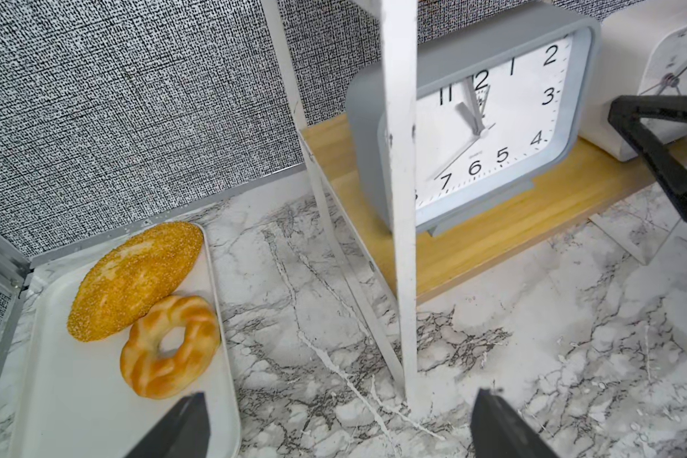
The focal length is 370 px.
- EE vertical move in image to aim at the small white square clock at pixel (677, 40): up
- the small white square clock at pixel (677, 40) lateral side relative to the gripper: right
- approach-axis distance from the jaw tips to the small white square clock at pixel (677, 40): 173 mm
